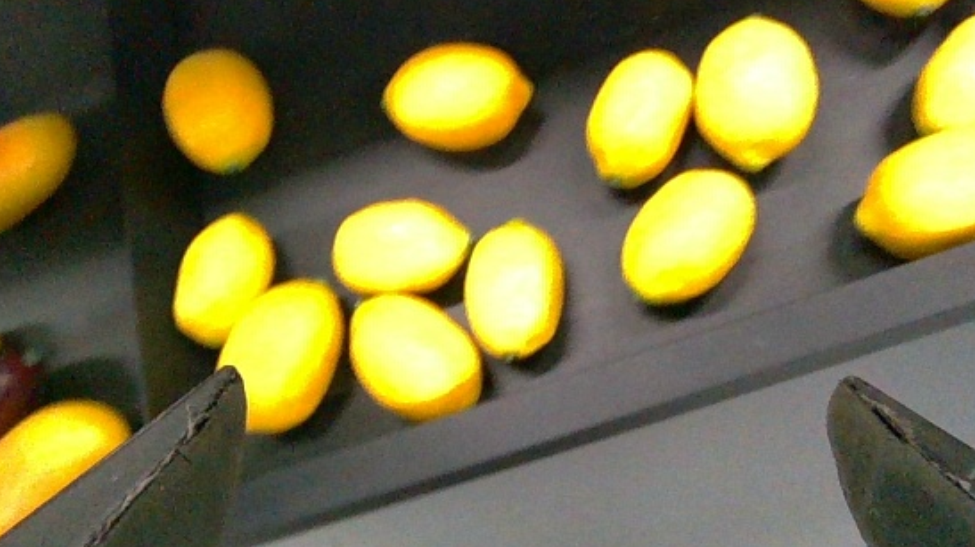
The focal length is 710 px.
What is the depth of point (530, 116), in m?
0.456
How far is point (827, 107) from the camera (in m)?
0.409
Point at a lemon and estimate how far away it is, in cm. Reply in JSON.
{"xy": [642, 106], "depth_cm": 38.6}
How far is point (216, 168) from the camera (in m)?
0.475
